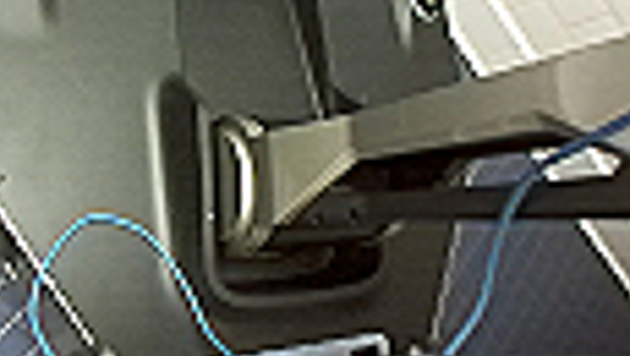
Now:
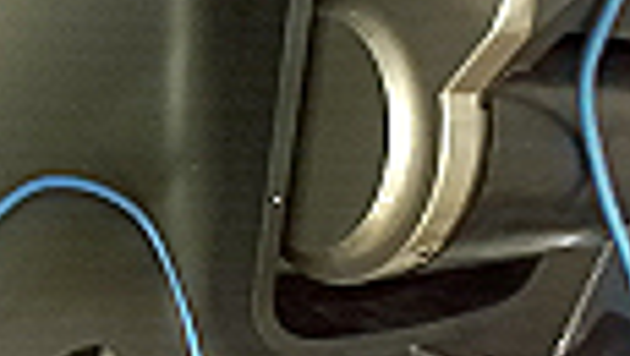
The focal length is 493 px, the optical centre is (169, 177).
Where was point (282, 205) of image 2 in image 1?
[213, 218]
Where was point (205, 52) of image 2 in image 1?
[168, 154]
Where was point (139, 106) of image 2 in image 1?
[140, 182]
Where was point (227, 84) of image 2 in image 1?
[180, 167]
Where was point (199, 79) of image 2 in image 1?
[167, 167]
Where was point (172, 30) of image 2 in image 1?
[152, 147]
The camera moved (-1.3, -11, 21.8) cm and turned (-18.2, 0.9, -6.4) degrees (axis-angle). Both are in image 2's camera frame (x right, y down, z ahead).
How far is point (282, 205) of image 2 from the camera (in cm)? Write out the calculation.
Same point in image 1: (213, 218)
Lens distortion: small
With the camera's turn undone = (213, 218) rotated by (18.2, -0.9, 6.4) degrees = (210, 64)
Parallax in y = 64 - 205 = -141 px
Pixels from centre = 64 - 177 = -113 px
Depth = (focal length * move down - pixels from centre * move ahead) / parallax = (493 * (-11) - (-113) * 21.8) / (-141) = (-5423 - (-2463.4)) / (-141) = -2959.6 / (-141) = 21.0 cm
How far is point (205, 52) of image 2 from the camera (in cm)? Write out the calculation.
Same point in image 1: (168, 154)
Lens distortion: small
With the camera's turn undone = (168, 154) rotated by (18.2, -0.9, 6.4) degrees = (172, -11)
Parallax in y = -11 - 52 = -63 px
Pixels from centre = -11 - 177 = -188 px
Depth = (focal length * move down - pixels from centre * move ahead) / parallax = (493 * (-11) - (-188) * 21.8) / (-63) = (-5423 - (-4098.4)) / (-63) = -1324.6 / (-63) = 21.0 cm
